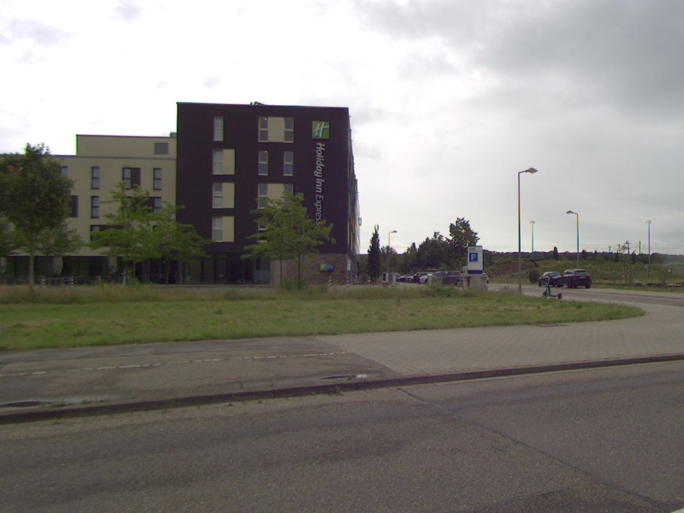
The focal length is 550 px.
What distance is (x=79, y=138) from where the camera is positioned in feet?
218

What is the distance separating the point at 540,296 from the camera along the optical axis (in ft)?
70.8

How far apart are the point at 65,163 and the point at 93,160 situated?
9.46ft

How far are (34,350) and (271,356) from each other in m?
3.92

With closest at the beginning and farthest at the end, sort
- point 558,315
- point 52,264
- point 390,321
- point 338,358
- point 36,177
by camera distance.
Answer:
point 338,358
point 390,321
point 558,315
point 36,177
point 52,264

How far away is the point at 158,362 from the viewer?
24.9 ft

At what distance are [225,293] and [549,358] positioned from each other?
19555 mm

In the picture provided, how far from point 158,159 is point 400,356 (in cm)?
5987

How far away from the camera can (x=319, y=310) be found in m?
16.9

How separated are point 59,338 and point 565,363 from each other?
8.26 m

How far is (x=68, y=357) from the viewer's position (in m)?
8.18

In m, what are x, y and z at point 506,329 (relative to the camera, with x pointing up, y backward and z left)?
(-1.38, -10.51, -3.26)

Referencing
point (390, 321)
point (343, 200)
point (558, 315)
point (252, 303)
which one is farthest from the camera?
point (343, 200)

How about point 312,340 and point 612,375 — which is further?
point 312,340

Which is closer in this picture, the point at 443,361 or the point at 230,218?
the point at 443,361

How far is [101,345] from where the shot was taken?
9.26 meters

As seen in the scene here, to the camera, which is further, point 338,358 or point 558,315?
point 558,315

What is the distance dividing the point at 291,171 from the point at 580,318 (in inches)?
1669

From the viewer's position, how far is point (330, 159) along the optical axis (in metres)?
52.3

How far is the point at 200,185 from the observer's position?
52.6m

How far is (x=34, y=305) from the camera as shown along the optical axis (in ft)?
64.8

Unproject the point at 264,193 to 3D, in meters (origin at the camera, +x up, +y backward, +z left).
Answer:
(5.62, -52.39, 7.00)

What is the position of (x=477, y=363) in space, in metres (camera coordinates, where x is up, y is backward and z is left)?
(-1.39, -7.18, -1.82)
